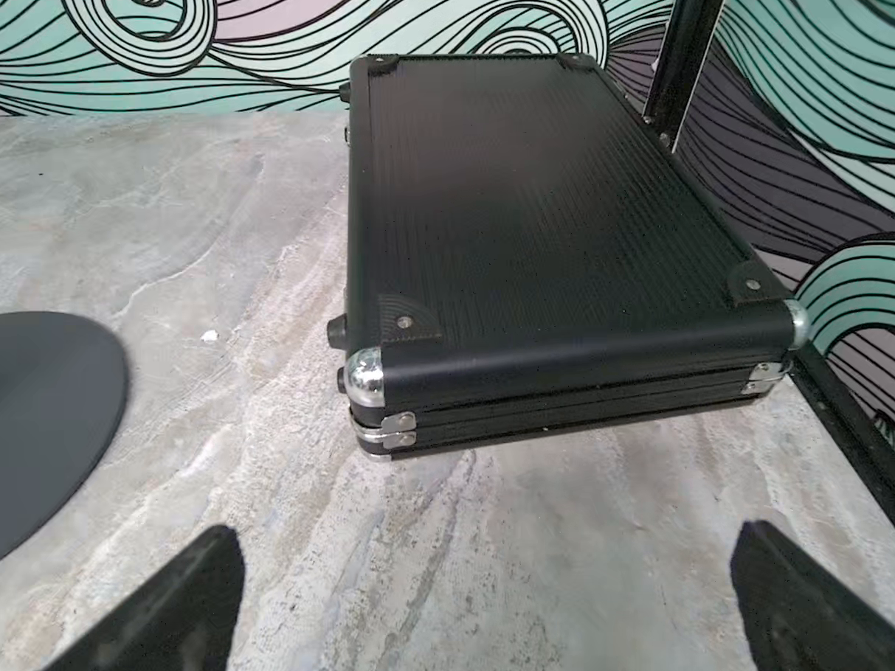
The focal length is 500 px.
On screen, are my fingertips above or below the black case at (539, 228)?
below
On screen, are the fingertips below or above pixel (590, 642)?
above
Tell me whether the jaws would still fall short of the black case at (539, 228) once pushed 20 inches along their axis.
no
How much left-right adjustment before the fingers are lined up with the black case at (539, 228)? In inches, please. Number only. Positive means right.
1.2
